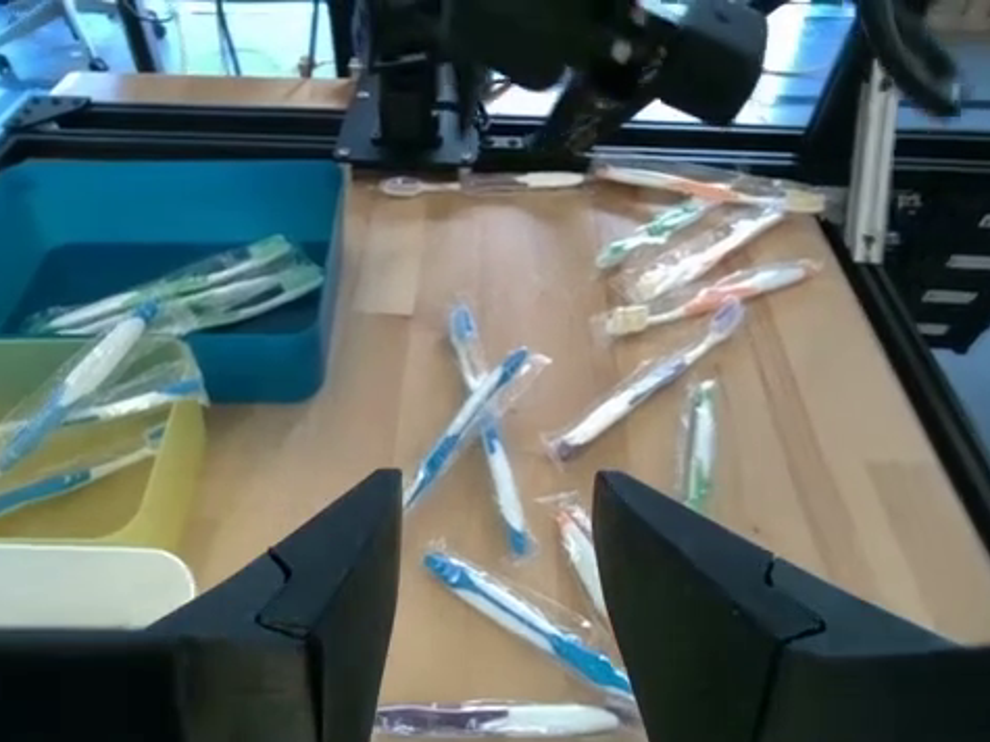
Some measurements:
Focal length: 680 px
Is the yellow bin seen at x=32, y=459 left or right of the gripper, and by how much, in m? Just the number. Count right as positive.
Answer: -0.238
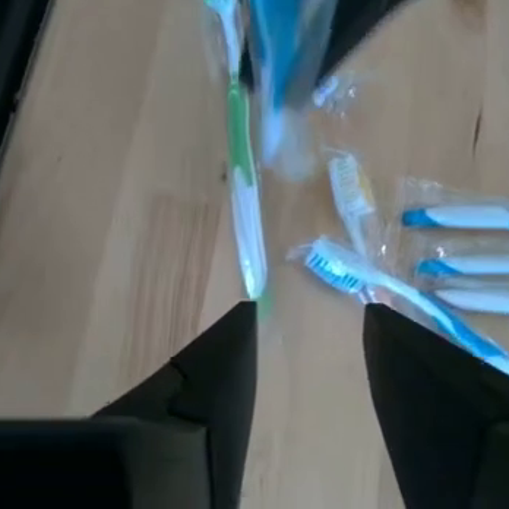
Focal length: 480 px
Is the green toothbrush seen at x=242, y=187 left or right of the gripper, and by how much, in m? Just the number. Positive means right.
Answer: -0.025
